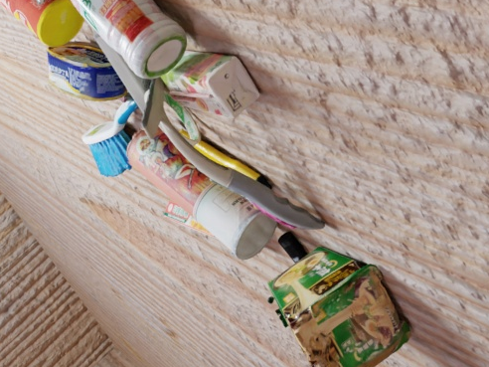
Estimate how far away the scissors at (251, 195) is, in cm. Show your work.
Edges: (211, 166), (295, 221)
Actual size across the line of sight ≈ 11.4 cm
Size in the image = √((295 - 211)² + (221 - 166)²) = 100 px
Focal length ≈ 910 px
Distance from the camera = focal length × actual size / size in the image = 910 × 11.4 / 100 = 103.7 cm
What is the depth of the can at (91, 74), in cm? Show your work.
Edges: (49, 78), (120, 78)
Actual size across the line of sight ≈ 9.3 cm
Size in the image = 120 - 49 = 71 px
Distance from the camera = focal length × actual size / size in the image = 910 × 9.3 / 71 = 119.2 cm
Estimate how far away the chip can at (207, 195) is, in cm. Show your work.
Edges: (130, 139), (266, 245)
Actual size across the line of sight ≈ 22.0 cm
Size in the image = √((266 - 130)² + (245 - 139)²) = 172 px
Distance from the camera = focal length × actual size / size in the image = 910 × 22.0 / 172 = 116.4 cm
